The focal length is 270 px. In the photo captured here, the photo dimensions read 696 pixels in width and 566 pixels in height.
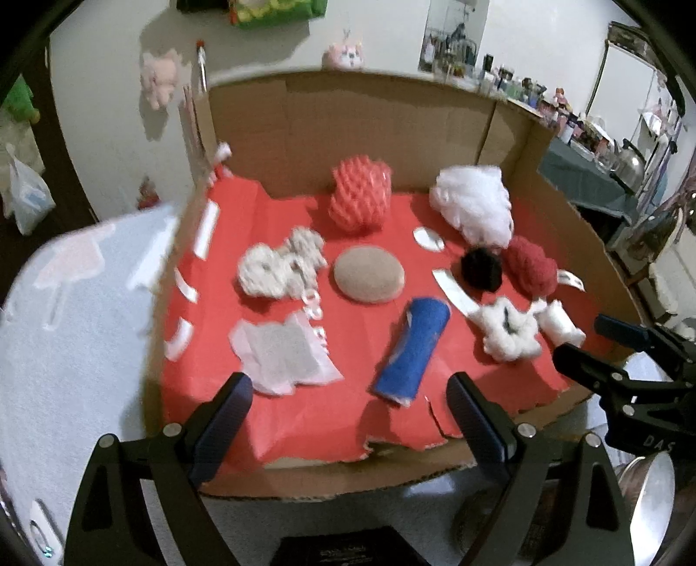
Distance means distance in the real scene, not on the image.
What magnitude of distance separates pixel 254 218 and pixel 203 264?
2.82 inches

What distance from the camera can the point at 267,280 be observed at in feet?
0.513

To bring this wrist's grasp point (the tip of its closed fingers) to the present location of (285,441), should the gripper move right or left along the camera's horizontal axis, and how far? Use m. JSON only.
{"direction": "left", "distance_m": 0.035}

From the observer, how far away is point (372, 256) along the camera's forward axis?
0.208 m

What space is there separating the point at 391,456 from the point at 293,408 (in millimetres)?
63

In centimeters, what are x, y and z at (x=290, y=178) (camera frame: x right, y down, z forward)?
(-5.9, -12.5, 24.5)

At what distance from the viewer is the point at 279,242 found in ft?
0.736

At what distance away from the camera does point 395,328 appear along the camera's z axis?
0.185 m

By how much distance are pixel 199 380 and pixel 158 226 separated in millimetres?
210

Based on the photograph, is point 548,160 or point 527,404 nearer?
point 527,404

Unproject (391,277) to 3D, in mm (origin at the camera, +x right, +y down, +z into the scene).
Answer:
(32, -18, 199)

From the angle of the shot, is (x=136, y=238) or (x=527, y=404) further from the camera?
(x=136, y=238)

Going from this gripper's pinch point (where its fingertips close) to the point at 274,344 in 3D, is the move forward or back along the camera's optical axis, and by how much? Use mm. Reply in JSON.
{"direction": "forward", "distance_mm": 22}

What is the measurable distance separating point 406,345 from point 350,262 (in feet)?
0.258

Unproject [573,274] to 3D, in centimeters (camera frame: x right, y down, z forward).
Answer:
(24.0, -3.0, 21.0)

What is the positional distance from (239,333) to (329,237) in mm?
122

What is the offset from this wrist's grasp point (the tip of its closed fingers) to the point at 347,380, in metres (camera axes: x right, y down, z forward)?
(0.000, 0.014, 0.030)

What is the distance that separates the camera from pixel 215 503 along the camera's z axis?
109 millimetres

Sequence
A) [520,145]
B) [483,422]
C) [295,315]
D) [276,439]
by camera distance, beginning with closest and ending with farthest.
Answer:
[483,422], [276,439], [295,315], [520,145]

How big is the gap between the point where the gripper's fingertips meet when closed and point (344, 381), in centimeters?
3.3

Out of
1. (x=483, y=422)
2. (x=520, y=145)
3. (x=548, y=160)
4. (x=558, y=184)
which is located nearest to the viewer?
(x=483, y=422)

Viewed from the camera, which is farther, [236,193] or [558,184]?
[558,184]

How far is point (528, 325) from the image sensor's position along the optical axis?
180 millimetres

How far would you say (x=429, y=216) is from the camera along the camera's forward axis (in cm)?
26.6

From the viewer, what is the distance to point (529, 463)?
50 millimetres

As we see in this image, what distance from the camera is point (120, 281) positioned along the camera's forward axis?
188 millimetres

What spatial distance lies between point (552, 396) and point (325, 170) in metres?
0.289
